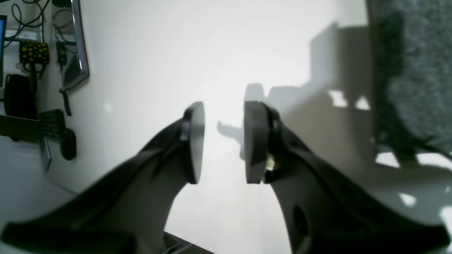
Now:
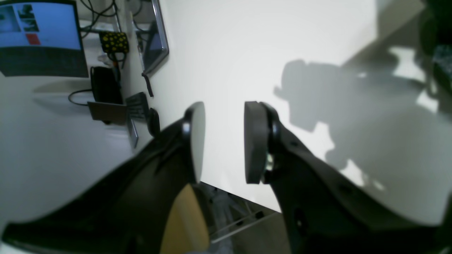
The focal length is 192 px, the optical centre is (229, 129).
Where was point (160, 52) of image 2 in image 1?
[79, 73]
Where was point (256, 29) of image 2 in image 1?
[157, 76]
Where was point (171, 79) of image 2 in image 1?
[90, 100]
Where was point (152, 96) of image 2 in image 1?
[69, 115]
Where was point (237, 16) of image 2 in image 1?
[144, 61]
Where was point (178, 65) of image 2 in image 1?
[97, 88]
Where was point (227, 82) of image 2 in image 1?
[137, 115]
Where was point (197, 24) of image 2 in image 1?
[115, 56]
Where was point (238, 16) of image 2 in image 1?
[145, 61]
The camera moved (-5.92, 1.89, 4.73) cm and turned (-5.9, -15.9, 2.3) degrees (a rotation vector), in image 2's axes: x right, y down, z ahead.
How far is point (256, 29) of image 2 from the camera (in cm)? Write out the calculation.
Same point in image 1: (157, 76)
Lens distortion: small
With the camera's turn undone = (157, 76) rotated by (5.9, 15.9, -2.3) degrees = (210, 60)
Parallax in x = 210 - 256 = -46 px
Pixels from centre = 210 - 229 = -19 px
Depth = (focal length * move right - pixels from centre * move ahead) / parallax = (192 * (-5.92) - (-19) * 4.73) / (-46) = (-1136.64 - (-89.87)) / (-46) = -1046.77 / (-46) = 22.8 cm
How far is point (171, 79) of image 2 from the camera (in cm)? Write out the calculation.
Same point in image 1: (90, 100)
Lens distortion: small
With the camera's turn undone = (90, 100) rotated by (5.9, 15.9, -2.3) degrees = (156, 89)
Parallax in x = 156 - 171 = -15 px
Pixels from centre = 156 - 229 = -73 px
Depth = (focal length * move right - pixels from centre * move ahead) / parallax = (192 * (-5.92) - (-73) * 4.73) / (-15) = (-1136.64 - (-345.29)) / (-15) = -791.35 / (-15) = 52.8 cm
